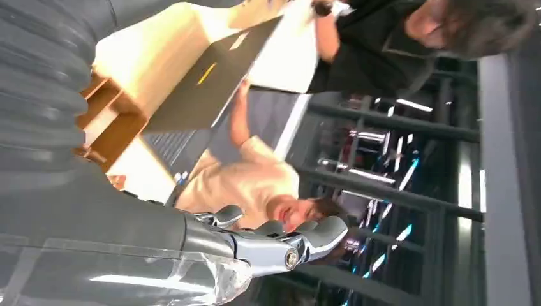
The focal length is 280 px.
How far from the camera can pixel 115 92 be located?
0.419 m

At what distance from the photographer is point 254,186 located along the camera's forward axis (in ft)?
3.648

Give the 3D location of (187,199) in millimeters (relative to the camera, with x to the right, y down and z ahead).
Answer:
(-347, 184, 1142)

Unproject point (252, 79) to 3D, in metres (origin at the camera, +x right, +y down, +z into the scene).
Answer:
(-0.063, -0.261, 0.951)

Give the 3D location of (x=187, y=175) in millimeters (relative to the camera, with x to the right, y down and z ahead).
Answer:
(-256, 64, 849)

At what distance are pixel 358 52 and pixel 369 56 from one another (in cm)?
3.9

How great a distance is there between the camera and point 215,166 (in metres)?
1.219

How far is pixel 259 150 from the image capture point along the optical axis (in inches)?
46.55

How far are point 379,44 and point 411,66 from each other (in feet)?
0.421

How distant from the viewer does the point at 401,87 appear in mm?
937

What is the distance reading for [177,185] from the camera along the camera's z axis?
2.681ft

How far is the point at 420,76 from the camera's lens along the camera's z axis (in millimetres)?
920

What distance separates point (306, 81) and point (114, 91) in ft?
2.095

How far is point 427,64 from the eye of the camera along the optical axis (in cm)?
90.7

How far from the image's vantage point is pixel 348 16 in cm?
98.1
